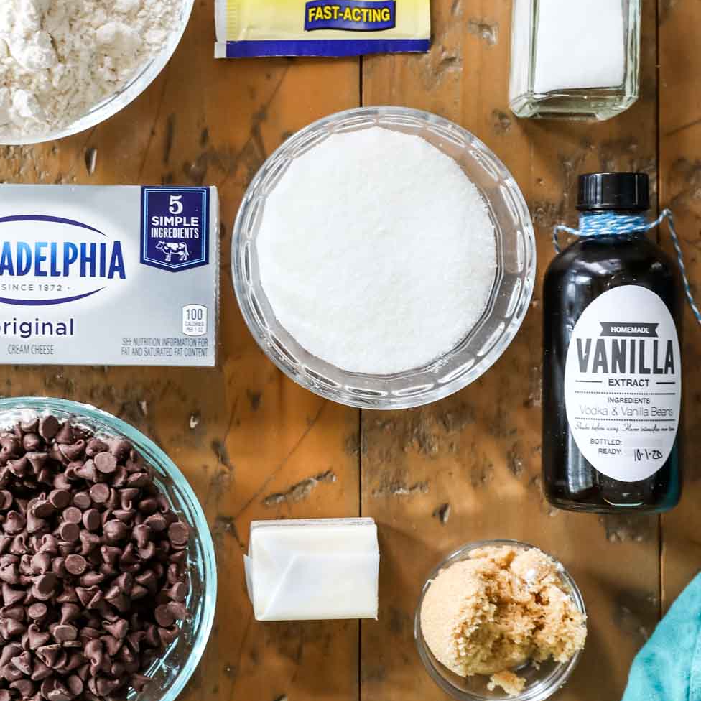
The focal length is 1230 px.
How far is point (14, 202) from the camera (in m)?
0.457
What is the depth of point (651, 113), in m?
0.478
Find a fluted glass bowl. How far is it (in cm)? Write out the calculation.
Location: (497, 302)
Endpoints: (254, 336), (526, 205)
Apparent size = √((526 - 254)² + (336 - 205)²) = 302 px
True size ≈ 11.2 cm
Depth = focal length · true size / apparent size = 1230 · 11.2 / 302 = 45.6 cm
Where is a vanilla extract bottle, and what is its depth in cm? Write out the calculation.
Location: (612, 357)
Endpoints: (612, 173), (612, 509)
Apparent size = 509 - 173 = 336 px
True size ≈ 12.0 cm
Depth = focal length · true size / apparent size = 1230 · 12.0 / 336 = 43.9 cm
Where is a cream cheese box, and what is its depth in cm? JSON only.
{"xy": [36, 276], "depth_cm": 45.3}
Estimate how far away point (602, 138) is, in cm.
47.6
